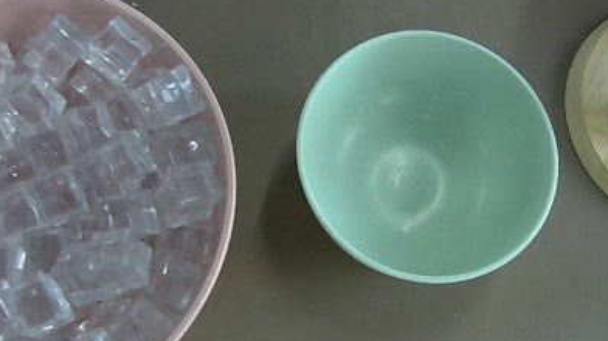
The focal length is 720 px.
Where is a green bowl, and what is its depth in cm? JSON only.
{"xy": [430, 161], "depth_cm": 40.6}
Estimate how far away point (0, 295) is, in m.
0.325
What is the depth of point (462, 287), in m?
0.404
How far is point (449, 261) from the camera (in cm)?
36.7
